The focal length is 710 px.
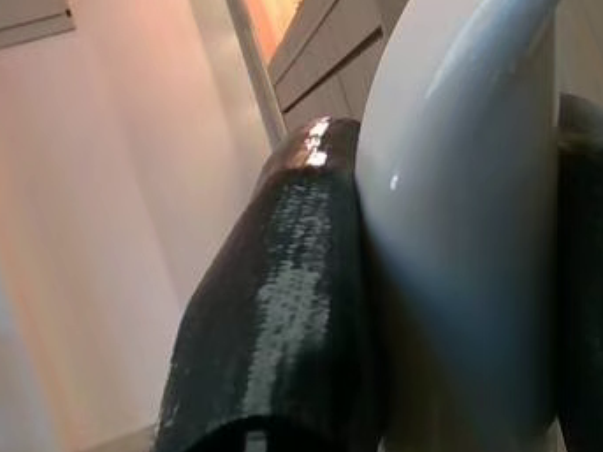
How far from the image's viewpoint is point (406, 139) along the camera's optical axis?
2.45 inches

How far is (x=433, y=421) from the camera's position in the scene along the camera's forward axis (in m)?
0.073

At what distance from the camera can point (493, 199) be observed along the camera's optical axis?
0.204 ft

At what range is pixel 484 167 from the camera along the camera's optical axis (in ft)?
0.200

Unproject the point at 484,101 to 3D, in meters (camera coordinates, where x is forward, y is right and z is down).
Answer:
(0.059, 0.016, -0.011)

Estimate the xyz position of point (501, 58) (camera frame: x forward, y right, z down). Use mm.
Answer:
(58, 17, -14)

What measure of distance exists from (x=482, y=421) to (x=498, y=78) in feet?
0.114

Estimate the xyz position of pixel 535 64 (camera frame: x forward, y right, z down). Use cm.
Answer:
(5.9, 2.0, -1.4)

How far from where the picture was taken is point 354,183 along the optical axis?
72 millimetres

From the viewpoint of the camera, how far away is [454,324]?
0.067 m

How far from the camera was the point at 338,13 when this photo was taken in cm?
112.7

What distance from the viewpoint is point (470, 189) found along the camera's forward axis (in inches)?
2.43

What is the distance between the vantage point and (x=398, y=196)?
6.4cm
